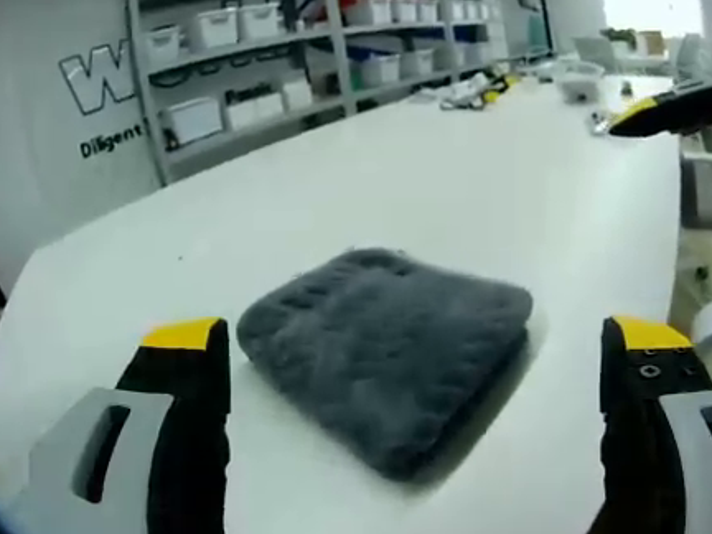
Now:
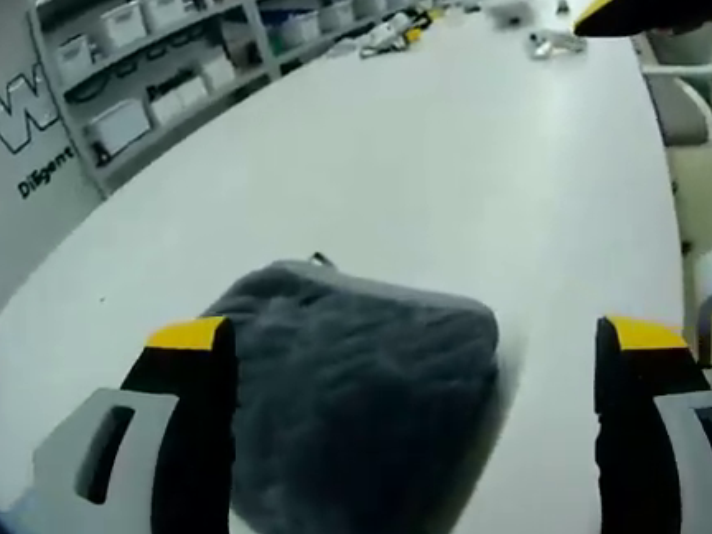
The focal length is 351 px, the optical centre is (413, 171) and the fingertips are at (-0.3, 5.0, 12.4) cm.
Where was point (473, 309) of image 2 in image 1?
[514, 289]
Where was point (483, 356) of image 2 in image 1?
[516, 319]
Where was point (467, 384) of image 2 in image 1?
[500, 336]
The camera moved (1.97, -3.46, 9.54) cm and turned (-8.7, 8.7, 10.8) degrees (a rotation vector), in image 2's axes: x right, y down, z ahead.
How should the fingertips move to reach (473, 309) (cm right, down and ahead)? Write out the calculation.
Match in image 1: (514, 289)
Lens distortion: small
Corrected for the turn = (514, 289) rotated by (8.7, -8.7, -10.8) degrees = (470, 215)
Disparity in y = 215 − 309 = -94 px
Pixels from centre = 215 − 171 = 44 px
Depth = (focal length × move down − pixels from centre × move ahead) ÷ disparity = (351 × (-3.46) − 44 × 9.54) ÷ (-94) = (-1214.46 − 419.76) ÷ (-94) = -1634.22 ÷ (-94) = 17.4 cm
Right of the camera ≈ 3.1 cm
Down from the camera ≈ 7.3 cm
From the fingertips = (right, down, depth) − fingertips = (3.1, 7.3, 17.4) − (-0.3, 5.0, 12.4) = (3.4, 2.3, 5.0) cm
Is that point where the fingertips would close? no
